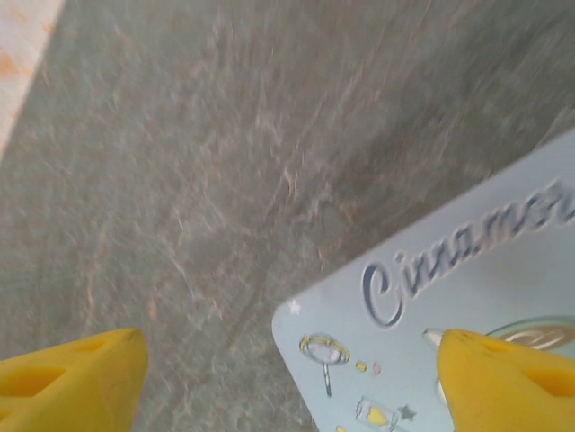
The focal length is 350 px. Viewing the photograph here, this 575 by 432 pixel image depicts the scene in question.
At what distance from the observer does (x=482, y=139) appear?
17.3 cm

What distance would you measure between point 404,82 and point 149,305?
0.289 m

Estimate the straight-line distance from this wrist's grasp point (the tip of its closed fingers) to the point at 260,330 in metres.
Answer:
0.175

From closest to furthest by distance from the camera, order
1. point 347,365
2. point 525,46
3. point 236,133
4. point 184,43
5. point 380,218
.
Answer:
point 347,365 → point 525,46 → point 380,218 → point 236,133 → point 184,43

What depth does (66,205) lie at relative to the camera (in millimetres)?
407

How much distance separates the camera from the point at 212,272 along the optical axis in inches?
11.13

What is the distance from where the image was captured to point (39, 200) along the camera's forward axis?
1.460ft

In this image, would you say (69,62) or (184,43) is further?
(69,62)

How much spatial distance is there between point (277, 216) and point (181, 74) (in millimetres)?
148

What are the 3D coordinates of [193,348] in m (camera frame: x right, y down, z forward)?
(-0.084, 0.117, 0.301)

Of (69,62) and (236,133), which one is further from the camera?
(69,62)

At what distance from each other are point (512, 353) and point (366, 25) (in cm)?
18.8

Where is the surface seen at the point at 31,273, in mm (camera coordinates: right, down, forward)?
(-352, 81, 471)

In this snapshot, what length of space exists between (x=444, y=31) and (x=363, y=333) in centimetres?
15.6

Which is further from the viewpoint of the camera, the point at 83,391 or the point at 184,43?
the point at 184,43

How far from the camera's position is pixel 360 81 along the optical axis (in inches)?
8.11

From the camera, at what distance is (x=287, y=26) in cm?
23.1

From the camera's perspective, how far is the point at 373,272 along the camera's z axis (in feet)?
0.430

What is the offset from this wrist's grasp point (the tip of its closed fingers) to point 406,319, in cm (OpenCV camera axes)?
(4.1, 0.3, 3.3)

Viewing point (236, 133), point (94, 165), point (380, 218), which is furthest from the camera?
point (94, 165)

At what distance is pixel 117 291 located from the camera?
0.360m

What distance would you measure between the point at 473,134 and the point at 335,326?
0.118 meters

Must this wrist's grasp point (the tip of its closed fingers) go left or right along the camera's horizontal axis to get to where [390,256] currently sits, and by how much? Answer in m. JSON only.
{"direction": "right", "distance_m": 0.036}

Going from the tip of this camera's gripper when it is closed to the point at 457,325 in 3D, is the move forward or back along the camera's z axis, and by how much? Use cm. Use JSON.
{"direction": "forward", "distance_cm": 2.8}

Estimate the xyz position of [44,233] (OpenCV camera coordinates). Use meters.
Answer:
(-0.315, 0.026, 0.444)

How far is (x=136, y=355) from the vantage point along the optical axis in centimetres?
9.0

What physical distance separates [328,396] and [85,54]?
40.2cm
